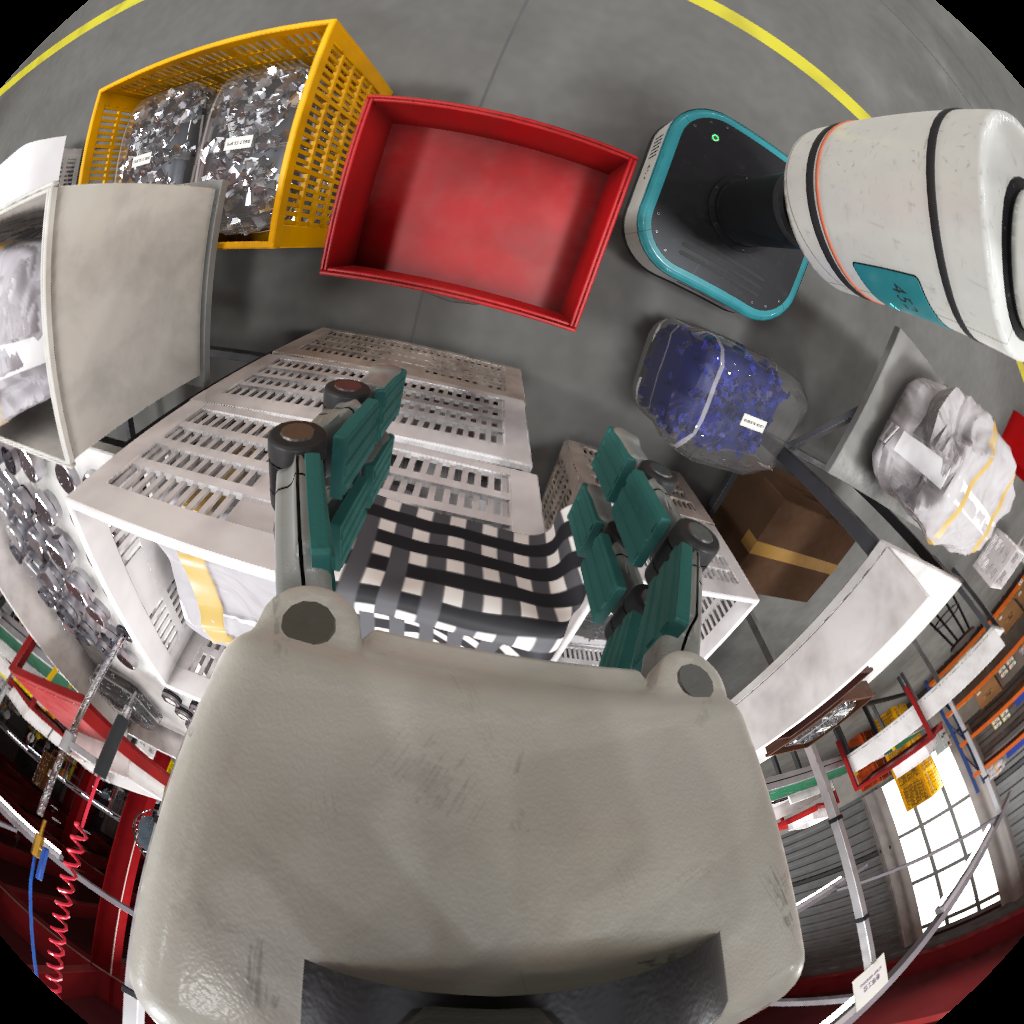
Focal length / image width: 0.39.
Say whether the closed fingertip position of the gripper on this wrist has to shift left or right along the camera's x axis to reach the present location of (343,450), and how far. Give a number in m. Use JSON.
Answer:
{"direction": "left", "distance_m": 0.034}

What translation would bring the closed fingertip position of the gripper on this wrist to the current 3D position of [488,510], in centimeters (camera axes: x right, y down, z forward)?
(-2.2, 1.5, 33.8)

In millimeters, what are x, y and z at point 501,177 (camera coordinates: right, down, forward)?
(-15, -480, 435)

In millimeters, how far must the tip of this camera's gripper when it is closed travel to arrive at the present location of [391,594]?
216

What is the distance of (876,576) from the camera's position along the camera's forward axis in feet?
1.742

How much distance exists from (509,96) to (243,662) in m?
1.194

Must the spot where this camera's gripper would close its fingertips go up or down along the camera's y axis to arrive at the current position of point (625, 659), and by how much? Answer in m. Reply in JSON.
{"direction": "down", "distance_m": 0.056}

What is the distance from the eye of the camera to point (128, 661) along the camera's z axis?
0.679 meters

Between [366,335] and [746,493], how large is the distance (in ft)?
4.069

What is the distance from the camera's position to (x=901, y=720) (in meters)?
1.488

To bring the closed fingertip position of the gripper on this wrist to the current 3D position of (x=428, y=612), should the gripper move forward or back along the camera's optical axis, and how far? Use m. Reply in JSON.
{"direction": "forward", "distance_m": 0.180}

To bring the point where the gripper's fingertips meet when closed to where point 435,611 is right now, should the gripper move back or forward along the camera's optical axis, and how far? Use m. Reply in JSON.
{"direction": "forward", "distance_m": 0.180}

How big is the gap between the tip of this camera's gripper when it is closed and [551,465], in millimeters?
1105

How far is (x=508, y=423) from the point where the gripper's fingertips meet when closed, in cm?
55.7

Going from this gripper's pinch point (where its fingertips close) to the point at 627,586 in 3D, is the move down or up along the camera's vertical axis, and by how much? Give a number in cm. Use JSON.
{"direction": "down", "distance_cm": 4.2}

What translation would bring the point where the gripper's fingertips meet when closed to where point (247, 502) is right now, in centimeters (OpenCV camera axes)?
(-27.6, 0.7, 21.6)

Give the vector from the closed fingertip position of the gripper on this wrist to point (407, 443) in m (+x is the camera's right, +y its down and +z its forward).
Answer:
(-0.143, -0.081, 0.406)

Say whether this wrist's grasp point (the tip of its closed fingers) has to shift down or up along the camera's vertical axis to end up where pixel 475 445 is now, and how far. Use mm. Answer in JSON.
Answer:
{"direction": "up", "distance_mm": 81}

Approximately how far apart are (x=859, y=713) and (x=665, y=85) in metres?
6.085

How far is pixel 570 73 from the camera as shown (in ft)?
1.839
